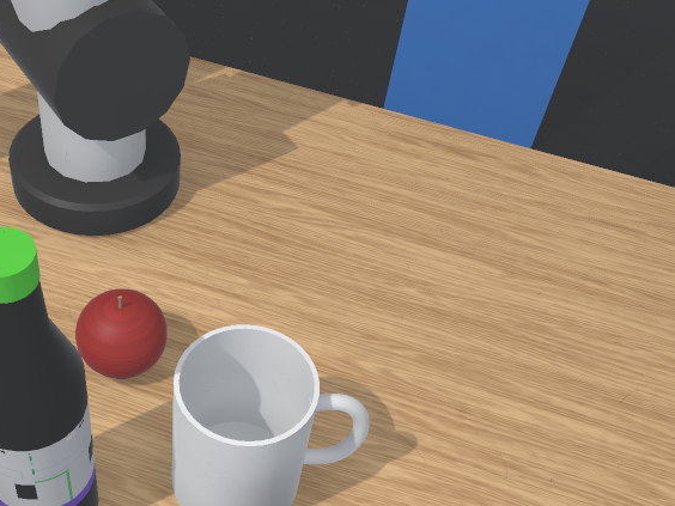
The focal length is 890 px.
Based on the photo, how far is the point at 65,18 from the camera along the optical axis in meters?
0.578

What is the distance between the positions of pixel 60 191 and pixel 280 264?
7.14 inches

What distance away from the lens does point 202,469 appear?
499 millimetres

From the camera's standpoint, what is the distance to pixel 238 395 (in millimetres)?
575

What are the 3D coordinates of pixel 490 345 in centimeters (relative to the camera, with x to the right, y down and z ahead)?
(11.6, 7.1, 68.3)

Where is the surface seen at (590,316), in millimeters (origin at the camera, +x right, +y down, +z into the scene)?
(202, 51, 719)

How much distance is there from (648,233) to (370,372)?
12.18 inches

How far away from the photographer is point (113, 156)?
68.0cm

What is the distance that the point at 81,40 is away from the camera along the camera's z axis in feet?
1.870

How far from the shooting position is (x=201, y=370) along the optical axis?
53.5 centimetres

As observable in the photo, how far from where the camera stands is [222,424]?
59.5 centimetres

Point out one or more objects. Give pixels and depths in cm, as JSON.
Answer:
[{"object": "mug", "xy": [248, 406], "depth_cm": 58.4}, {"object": "bottle", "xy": [28, 398], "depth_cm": 41.7}]

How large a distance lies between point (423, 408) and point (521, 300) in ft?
0.465

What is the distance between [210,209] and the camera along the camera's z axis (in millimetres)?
739

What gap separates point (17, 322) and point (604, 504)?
0.411 meters
